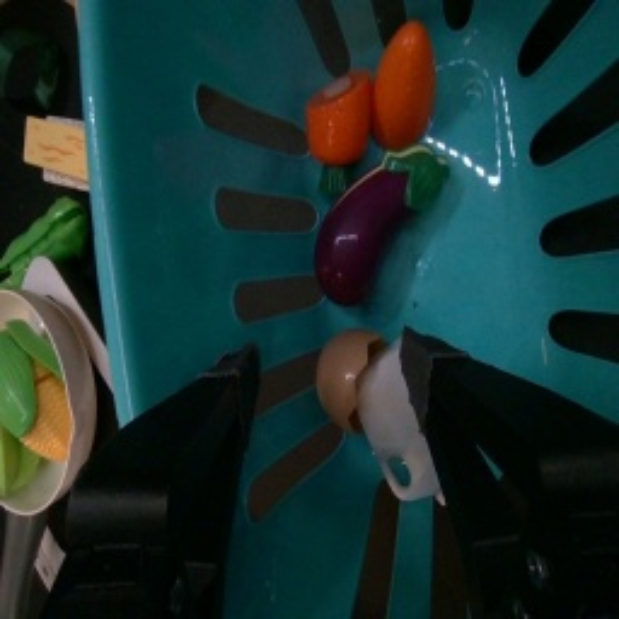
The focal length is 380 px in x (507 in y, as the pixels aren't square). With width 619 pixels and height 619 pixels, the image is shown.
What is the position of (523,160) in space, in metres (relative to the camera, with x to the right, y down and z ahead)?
(0.105, -0.055, 0.187)

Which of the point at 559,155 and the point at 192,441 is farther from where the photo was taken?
the point at 559,155

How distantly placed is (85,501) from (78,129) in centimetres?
25.0

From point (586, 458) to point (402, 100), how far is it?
14.4 centimetres

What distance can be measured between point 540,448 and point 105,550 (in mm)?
84

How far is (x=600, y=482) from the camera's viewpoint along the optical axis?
71mm

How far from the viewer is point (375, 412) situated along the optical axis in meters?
0.18

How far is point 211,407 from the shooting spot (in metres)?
0.10

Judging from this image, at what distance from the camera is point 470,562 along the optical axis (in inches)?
4.01

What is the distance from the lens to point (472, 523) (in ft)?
0.34

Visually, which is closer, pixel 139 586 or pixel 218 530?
pixel 139 586

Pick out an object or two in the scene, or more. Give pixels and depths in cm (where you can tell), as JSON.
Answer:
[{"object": "purple eggplant", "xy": [359, 235]}, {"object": "eggshell", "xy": [342, 380], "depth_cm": 19.0}, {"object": "basket", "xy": [180, 218]}]

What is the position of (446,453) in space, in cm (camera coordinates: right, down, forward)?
(4.1, 3.3, 11.5)

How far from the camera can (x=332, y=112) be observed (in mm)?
187

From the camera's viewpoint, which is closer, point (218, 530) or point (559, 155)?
point (218, 530)

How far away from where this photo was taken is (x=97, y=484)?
0.235 feet

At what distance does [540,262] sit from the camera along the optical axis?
0.19 metres
